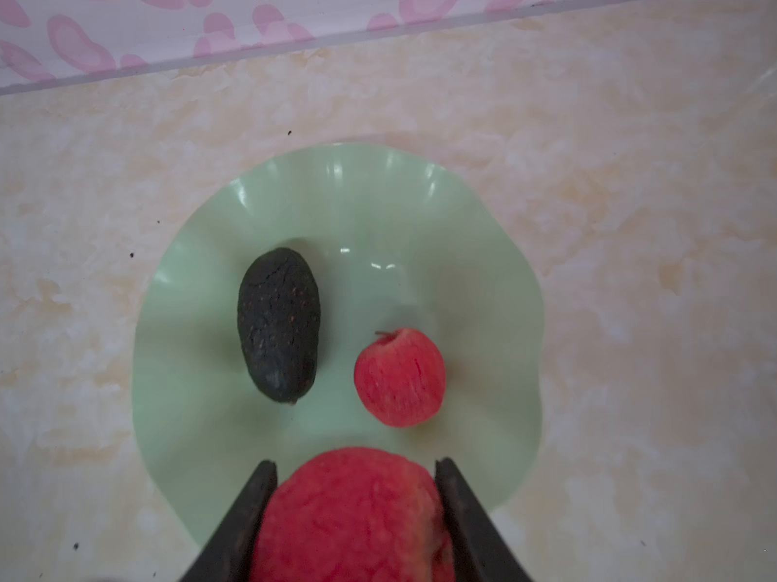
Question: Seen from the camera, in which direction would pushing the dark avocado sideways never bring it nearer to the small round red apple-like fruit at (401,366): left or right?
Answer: left

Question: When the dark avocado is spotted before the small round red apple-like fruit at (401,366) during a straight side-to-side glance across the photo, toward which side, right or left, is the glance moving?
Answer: right

